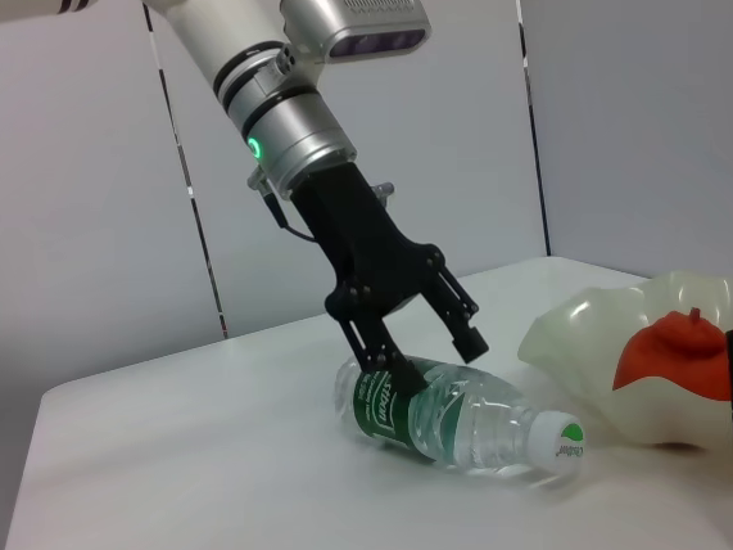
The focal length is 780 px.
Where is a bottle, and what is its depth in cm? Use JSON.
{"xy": [470, 420], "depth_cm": 45.1}
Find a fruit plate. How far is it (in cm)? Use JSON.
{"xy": [575, 343], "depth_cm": 56.2}
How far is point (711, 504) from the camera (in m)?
0.398
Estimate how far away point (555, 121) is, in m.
0.883
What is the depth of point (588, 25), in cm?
78.3
